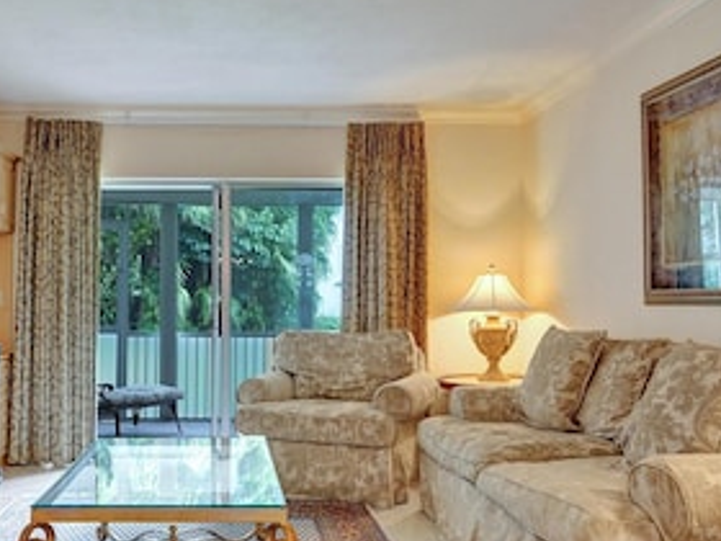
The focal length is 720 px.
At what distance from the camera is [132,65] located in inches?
159

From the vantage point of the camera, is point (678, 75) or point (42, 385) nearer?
point (678, 75)

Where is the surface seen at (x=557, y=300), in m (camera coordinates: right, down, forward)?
(1.19, 0.19, 4.84)

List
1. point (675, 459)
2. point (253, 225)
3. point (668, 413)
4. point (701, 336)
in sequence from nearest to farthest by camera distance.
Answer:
point (675, 459), point (668, 413), point (701, 336), point (253, 225)

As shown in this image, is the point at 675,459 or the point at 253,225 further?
the point at 253,225

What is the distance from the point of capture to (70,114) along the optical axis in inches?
189

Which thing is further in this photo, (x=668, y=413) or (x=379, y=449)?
(x=379, y=449)

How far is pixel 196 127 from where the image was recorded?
503 cm

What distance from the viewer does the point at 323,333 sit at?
15.5ft

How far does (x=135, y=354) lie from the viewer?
16.9ft

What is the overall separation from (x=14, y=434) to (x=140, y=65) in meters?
2.57

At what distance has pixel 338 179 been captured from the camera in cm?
516

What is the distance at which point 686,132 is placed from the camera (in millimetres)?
3584

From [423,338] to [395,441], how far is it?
1186 millimetres

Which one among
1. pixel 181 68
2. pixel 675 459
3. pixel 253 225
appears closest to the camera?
pixel 675 459

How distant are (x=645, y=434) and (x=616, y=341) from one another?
3.08 ft

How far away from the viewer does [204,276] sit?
16.9 ft

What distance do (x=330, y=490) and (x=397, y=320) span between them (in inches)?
56.0

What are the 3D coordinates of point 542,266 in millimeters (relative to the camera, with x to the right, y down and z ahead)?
(1155, -19, 5081)

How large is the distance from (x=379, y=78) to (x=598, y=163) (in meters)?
1.34

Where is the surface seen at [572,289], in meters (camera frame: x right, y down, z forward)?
(1.23, 0.12, 4.64)

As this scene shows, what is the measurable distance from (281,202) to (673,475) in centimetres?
355

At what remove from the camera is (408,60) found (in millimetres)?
4190
